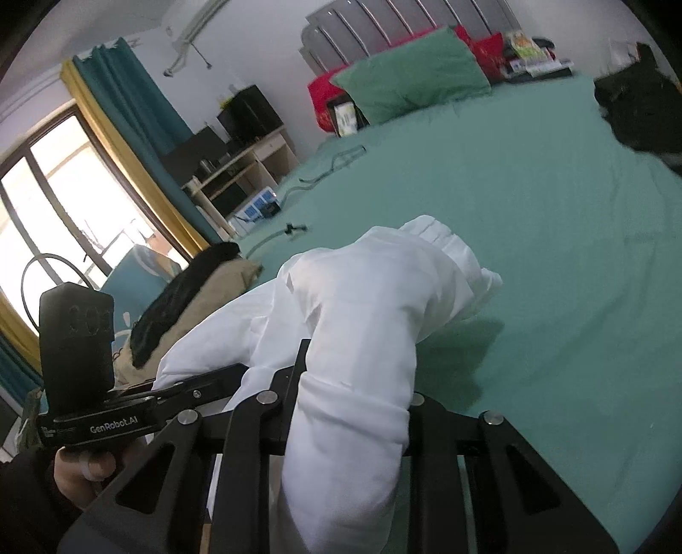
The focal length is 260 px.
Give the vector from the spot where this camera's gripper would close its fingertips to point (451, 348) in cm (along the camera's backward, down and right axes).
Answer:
(-6.5, 1.7, 9.0)

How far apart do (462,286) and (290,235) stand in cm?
48.6

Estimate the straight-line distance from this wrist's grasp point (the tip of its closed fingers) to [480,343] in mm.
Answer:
122

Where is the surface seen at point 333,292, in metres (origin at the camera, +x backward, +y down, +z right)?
(-0.110, 0.004, -0.002)

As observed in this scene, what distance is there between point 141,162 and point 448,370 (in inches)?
71.78

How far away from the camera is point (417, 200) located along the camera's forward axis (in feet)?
1.269

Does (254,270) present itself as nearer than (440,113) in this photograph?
Yes

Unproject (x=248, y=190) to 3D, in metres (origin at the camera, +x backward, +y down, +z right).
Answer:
(-1.914, -0.732, -0.716)

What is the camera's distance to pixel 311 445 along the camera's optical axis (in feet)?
0.209

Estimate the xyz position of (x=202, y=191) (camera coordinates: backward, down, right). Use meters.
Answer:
(-1.433, -0.576, -0.865)

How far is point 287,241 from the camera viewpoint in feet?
1.793

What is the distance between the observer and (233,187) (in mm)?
1836

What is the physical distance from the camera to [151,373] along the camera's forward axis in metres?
0.329

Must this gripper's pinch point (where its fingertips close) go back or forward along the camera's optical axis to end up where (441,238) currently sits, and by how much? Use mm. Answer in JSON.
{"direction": "forward", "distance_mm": 22}

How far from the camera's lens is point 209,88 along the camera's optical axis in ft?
5.330

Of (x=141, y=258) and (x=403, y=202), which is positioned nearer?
(x=403, y=202)

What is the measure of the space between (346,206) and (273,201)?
1.083ft

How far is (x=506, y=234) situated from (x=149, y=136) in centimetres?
206.6

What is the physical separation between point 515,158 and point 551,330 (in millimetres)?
325

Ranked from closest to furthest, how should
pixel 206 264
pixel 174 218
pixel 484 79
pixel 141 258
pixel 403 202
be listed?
pixel 403 202 → pixel 206 264 → pixel 484 79 → pixel 141 258 → pixel 174 218

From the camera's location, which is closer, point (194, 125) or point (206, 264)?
point (206, 264)

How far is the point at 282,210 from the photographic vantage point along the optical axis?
76.0cm

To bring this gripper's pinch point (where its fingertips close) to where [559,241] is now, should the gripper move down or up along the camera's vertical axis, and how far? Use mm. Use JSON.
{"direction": "up", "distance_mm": 78}

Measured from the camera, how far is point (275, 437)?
6.7 centimetres

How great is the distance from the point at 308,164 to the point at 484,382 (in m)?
1.144

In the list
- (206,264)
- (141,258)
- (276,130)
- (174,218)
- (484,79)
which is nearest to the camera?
(206,264)

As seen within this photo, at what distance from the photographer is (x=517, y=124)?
408 mm
